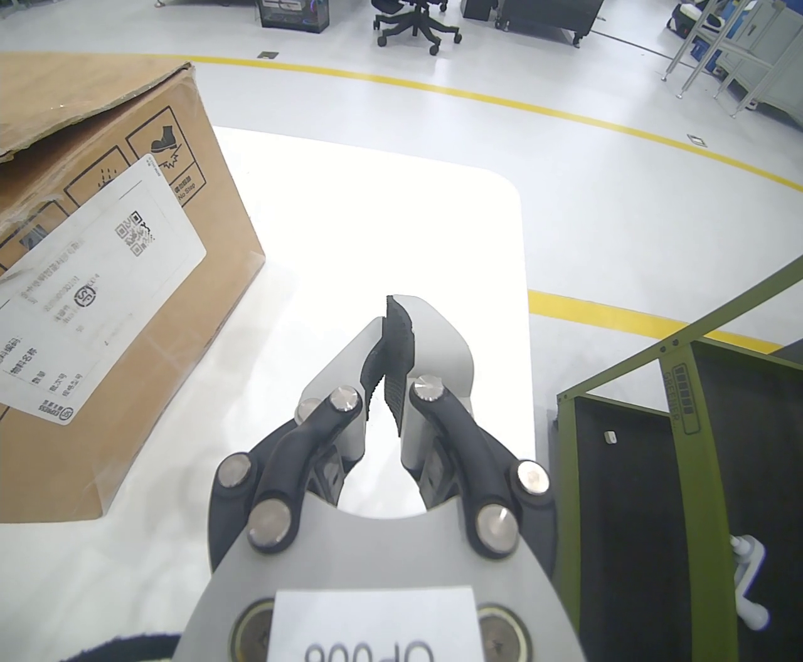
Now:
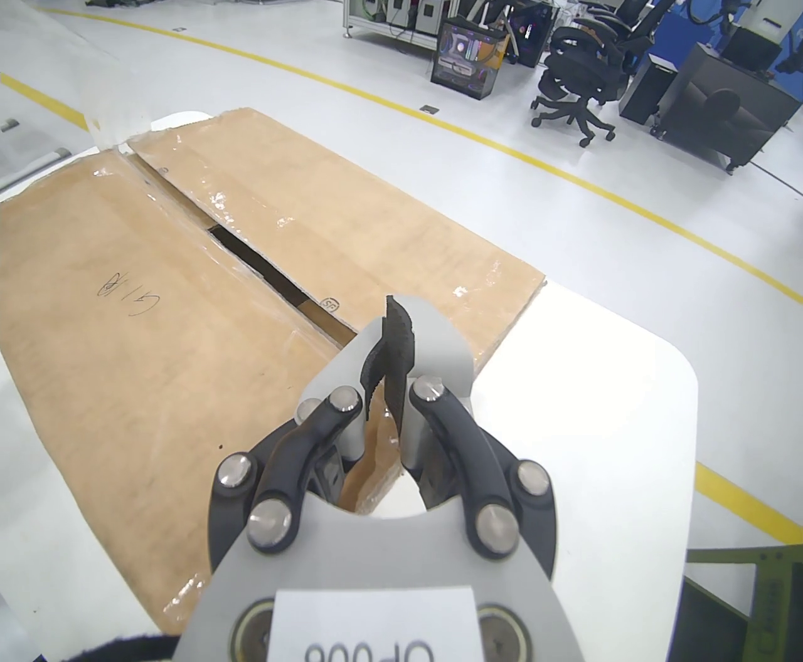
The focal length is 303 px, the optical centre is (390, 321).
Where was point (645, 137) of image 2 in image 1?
[491, 32]
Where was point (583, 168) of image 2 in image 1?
[442, 76]
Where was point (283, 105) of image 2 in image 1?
hidden
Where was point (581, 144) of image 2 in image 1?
[431, 52]
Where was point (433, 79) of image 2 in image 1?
[264, 24]
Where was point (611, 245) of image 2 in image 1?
[484, 141]
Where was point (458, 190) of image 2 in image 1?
[320, 129]
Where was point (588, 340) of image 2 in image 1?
[401, 187]
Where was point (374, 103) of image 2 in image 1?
[205, 65]
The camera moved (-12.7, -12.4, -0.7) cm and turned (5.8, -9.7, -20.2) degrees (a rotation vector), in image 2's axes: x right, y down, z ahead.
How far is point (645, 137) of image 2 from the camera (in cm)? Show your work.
In image 1: (491, 32)
Lens distortion: too large to triangulate
Depth ≈ 225.5 cm
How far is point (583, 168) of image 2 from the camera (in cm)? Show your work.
In image 1: (442, 76)
Lens distortion: too large to triangulate
Depth ≈ 183.3 cm
